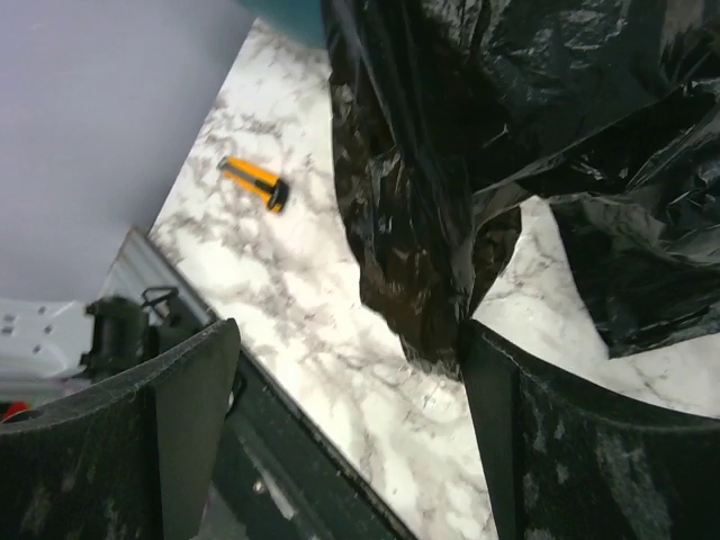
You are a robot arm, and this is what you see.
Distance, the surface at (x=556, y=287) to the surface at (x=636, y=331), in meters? 0.061 m
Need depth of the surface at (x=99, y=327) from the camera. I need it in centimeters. 42.1 cm
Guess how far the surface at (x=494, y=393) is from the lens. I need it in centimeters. 11.0 cm
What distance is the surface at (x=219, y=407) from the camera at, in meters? 0.133 m
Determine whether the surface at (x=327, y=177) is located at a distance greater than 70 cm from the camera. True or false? false
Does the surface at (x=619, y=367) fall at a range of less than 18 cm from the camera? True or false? false
